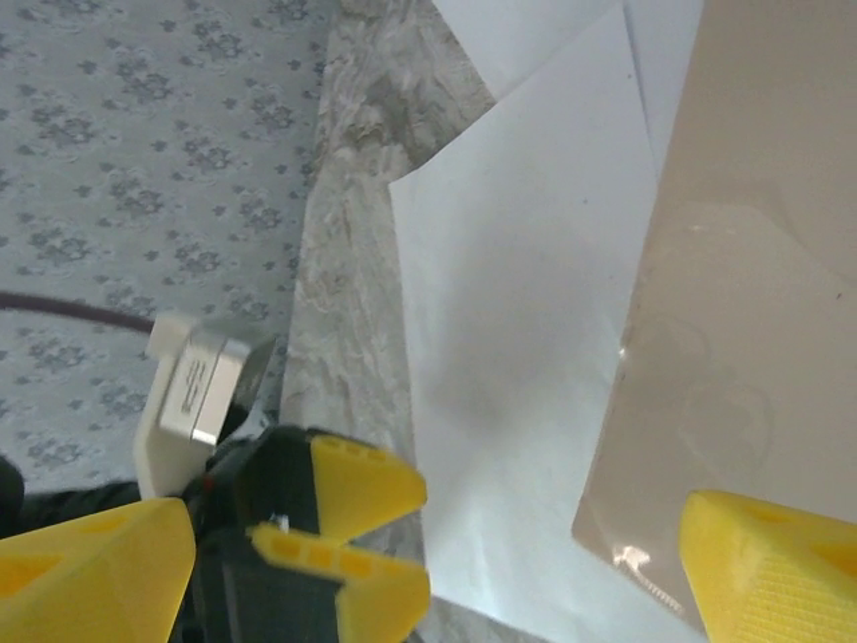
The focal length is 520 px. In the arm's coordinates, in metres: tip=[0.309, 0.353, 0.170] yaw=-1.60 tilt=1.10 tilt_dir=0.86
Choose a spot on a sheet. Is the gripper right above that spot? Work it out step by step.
Sheet: at (522, 224)
Spot straight below the gripper: (807, 459)
Gap right in the picture: about -0.125 m
Gap up in the picture: about 0.119 m
Picture right, in the arm's axes = (cos(yaw), sin(yaw)) = (cos(-1.60), sin(-1.60)) = (-0.029, -1.000)
Picture up, in the arm's axes = (-sin(yaw), cos(yaw)) = (1.000, -0.029)
Move = gap right * picture right + gap up * picture up = -0.125 * (-0.029, -1.000) + 0.119 * (1.000, -0.029) = (0.123, 0.122) m
New position = tip + move = (0.309, 0.353) + (0.123, 0.122) = (0.432, 0.475) m
Distance to move = sqrt(0.123^2 + 0.122^2) = 0.173 m
Lined up (within 0.02 m)? 0.173 >= 0.02, so no
